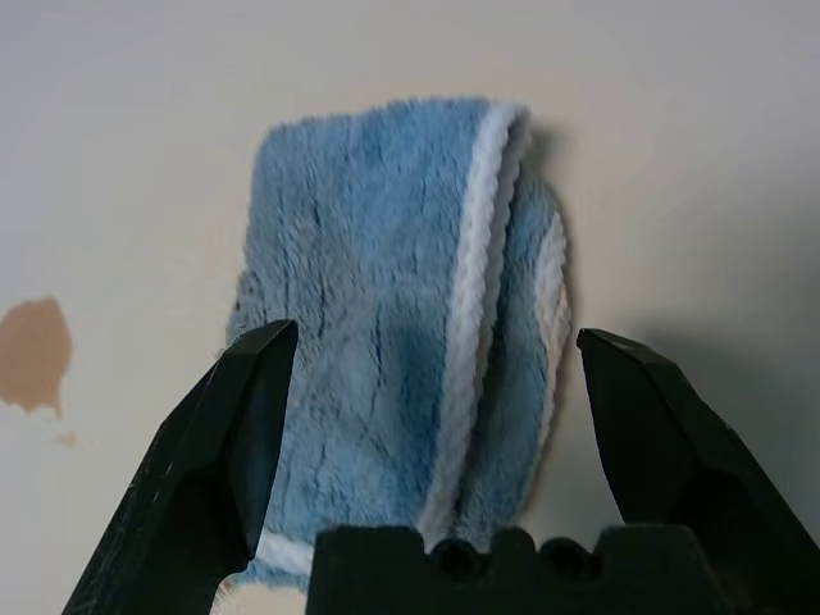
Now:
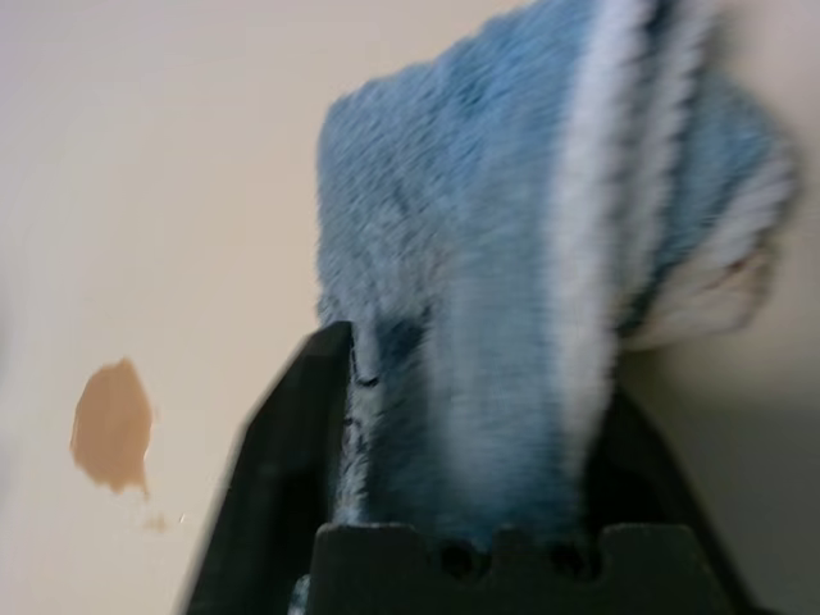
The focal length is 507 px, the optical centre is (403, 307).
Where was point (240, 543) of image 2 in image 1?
on the gripper
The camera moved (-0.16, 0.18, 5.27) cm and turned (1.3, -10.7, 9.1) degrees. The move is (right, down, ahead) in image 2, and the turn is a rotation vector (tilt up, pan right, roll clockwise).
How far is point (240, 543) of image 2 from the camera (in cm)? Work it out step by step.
In image 1: it moves with the camera, so can't triangulate
Estimated depth ~ 6.4 cm
